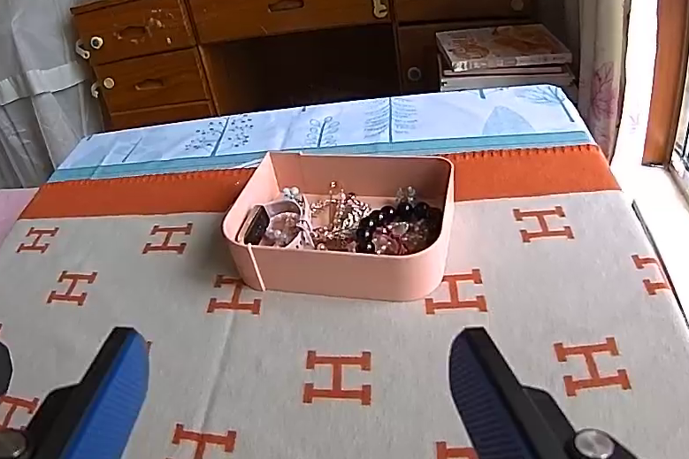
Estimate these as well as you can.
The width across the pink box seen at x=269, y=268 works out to 18.7 centimeters.
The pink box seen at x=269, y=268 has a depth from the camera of 41.7 centimeters.
